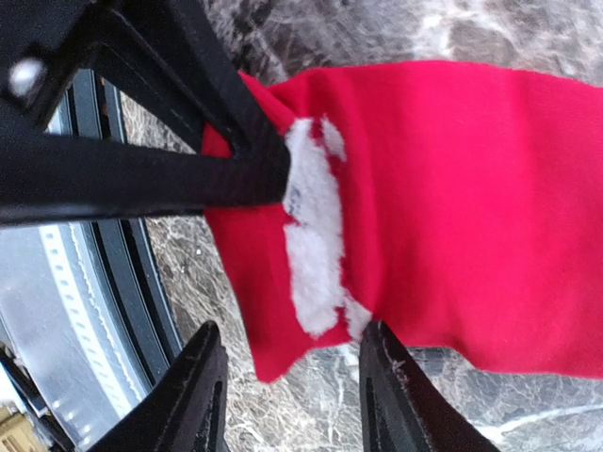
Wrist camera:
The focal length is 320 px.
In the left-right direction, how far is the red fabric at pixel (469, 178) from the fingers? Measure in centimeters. right: 4.0 cm
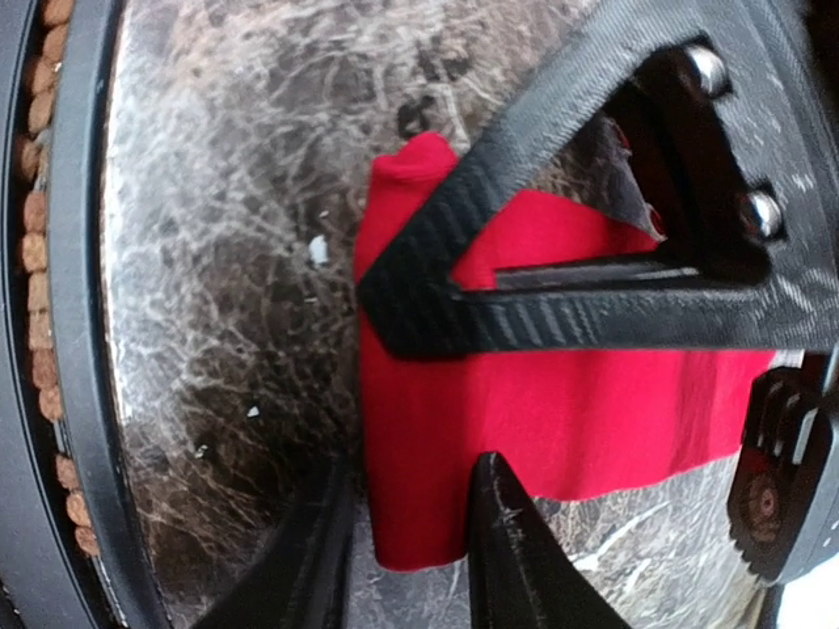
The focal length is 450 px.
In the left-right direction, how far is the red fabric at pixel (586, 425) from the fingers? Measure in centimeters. right: 4.7 cm
